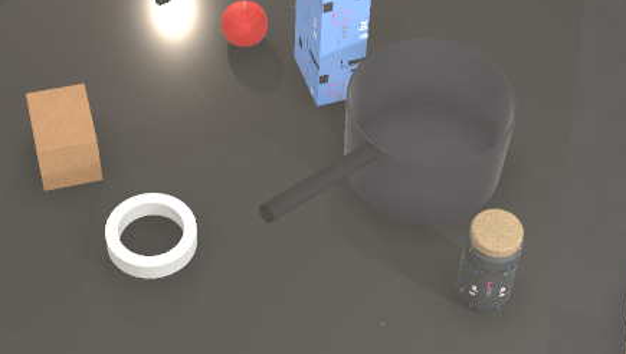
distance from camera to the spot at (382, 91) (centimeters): 164
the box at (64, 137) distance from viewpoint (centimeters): 153
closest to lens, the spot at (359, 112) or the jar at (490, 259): jar at (490, 259)
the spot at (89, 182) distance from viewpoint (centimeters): 158
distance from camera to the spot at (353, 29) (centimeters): 158
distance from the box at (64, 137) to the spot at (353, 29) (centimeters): 37
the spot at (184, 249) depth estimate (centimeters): 150
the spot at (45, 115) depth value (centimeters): 155
